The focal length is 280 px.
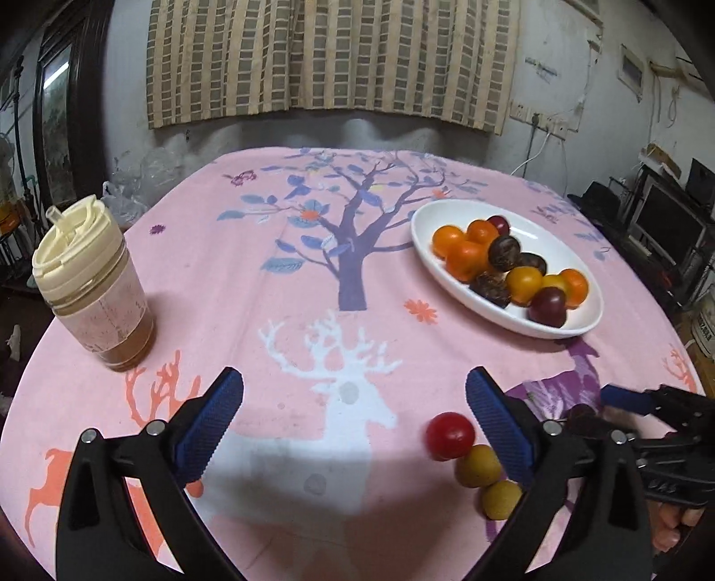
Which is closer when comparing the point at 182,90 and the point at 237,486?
the point at 237,486

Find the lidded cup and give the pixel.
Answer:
(92, 286)

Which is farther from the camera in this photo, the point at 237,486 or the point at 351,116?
the point at 351,116

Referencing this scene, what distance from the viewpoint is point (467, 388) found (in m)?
0.11

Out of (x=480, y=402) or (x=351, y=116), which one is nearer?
(x=480, y=402)

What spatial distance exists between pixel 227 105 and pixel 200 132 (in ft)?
0.92

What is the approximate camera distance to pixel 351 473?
136mm

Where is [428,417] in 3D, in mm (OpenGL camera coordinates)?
(50, -82, -166)

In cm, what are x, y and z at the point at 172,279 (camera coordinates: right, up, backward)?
(-18.7, 1.6, -24.0)

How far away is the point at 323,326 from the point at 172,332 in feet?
0.43

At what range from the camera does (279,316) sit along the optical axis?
0.22 metres

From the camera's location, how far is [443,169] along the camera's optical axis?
55.1 cm

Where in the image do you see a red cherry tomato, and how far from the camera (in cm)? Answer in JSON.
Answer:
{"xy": [449, 436], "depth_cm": 13.6}

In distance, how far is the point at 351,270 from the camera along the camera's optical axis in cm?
27.1

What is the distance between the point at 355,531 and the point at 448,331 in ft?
0.56

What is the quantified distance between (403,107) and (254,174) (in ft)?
2.20

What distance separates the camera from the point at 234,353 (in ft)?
0.62

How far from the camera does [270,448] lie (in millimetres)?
142

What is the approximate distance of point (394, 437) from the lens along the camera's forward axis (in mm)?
155
